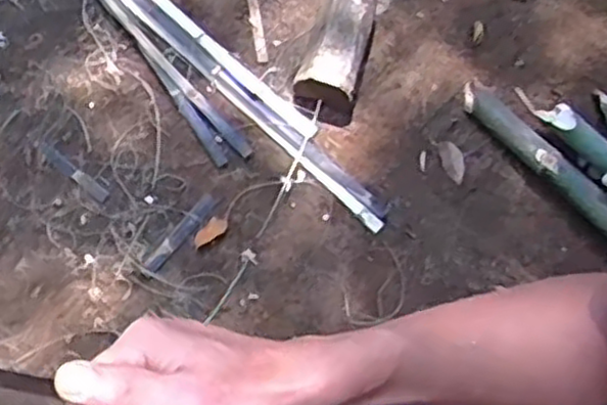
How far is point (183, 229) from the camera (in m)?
1.60
